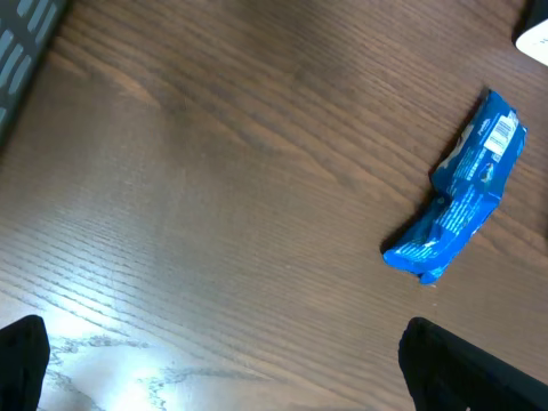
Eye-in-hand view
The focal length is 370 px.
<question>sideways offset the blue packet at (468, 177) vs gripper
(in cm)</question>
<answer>right 20.2 centimeters</answer>
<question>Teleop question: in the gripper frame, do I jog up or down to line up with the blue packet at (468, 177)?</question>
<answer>down</answer>
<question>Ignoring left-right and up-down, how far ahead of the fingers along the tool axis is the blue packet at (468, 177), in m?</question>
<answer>about 0.209 meters</answer>
